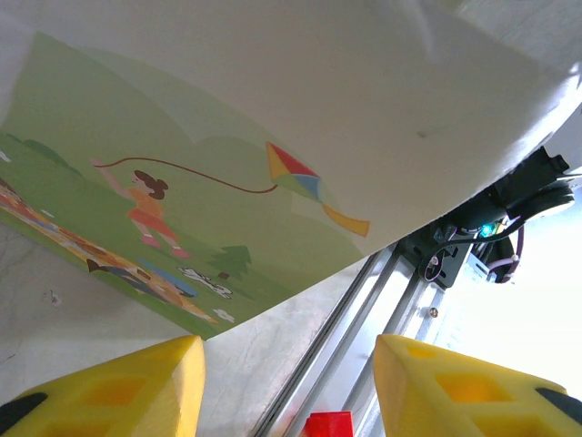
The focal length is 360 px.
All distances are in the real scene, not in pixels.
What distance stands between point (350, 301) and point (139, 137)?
271 millimetres

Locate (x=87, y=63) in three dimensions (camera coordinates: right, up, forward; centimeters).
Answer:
(-4.2, 3.3, 7.5)

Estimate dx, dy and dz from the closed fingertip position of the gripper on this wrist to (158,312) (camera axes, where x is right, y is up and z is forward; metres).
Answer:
(-0.093, -0.032, 0.164)

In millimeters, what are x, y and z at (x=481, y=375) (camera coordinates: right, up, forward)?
(38, -31, 69)

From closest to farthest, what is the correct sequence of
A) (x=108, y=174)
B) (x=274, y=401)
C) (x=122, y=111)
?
(x=122, y=111) < (x=108, y=174) < (x=274, y=401)

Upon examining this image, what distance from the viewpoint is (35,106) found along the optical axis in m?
0.096

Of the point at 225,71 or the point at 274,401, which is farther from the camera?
the point at 274,401

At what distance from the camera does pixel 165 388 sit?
6.7 centimetres

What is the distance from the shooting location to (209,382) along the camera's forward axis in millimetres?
255

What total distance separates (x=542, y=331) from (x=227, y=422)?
0.373 meters

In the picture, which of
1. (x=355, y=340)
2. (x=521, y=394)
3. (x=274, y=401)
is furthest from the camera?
(x=355, y=340)

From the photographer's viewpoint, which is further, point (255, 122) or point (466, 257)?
point (466, 257)

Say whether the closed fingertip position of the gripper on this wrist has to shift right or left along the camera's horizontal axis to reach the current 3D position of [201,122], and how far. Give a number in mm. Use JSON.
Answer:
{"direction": "left", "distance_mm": 19}

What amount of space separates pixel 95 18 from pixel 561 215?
0.626 m

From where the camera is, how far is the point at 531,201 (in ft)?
1.006

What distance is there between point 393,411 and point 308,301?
0.755 ft

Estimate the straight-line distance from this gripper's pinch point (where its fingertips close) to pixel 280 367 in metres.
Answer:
0.202

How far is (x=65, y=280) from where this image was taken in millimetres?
245

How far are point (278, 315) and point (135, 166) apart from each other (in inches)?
8.59

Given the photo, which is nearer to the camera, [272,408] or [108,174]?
[108,174]

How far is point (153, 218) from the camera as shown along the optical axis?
12.6cm

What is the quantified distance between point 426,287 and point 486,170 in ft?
1.078

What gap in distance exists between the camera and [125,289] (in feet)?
0.823

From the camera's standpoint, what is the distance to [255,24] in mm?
56

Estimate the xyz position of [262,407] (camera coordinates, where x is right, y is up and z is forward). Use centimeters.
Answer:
(-1.7, -13.8, 26.2)

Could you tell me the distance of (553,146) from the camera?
0.277 m

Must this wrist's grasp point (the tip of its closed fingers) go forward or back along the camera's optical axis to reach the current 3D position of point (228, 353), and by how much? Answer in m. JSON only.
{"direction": "forward", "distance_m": 0.174}
